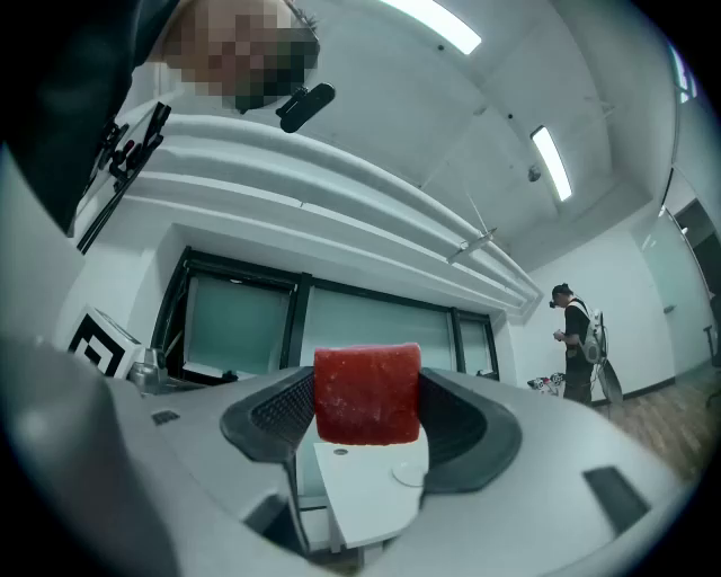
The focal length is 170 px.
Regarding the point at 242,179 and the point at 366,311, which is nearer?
the point at 242,179

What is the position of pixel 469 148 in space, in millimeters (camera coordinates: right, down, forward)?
(1273, -1647, 1492)

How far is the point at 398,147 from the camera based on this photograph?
1.507 metres

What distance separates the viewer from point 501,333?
1.979m

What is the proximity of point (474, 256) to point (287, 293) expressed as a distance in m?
1.569

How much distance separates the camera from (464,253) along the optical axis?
1.210 meters

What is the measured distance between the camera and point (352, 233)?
1.144 metres

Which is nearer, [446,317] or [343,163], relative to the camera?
[343,163]

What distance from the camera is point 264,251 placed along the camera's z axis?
96.1 centimetres

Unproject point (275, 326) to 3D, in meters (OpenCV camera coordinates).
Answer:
(-0.600, 0.275, 1.088)

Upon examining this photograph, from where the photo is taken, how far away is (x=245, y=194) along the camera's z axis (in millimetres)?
823

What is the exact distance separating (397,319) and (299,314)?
88.5 centimetres

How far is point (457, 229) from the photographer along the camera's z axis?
1.026 m

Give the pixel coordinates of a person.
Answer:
[577,339]

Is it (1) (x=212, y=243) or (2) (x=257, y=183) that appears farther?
(1) (x=212, y=243)

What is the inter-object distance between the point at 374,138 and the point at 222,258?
5.854ft

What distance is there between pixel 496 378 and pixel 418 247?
224.5 cm

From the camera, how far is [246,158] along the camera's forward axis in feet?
2.188
